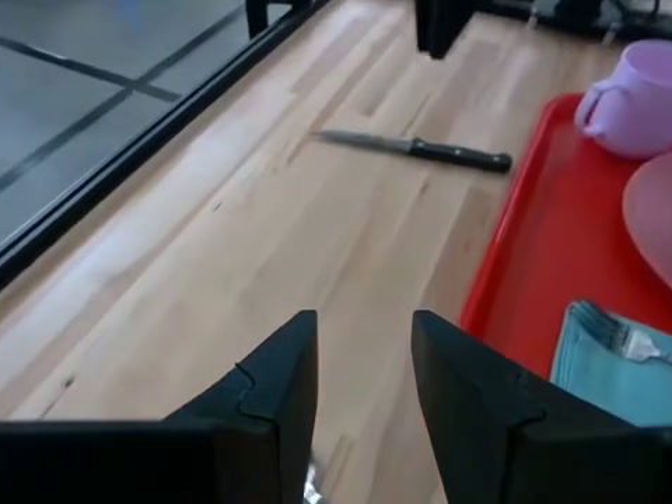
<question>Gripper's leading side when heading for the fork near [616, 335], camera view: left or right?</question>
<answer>right</answer>
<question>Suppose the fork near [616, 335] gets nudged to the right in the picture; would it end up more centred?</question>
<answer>no</answer>
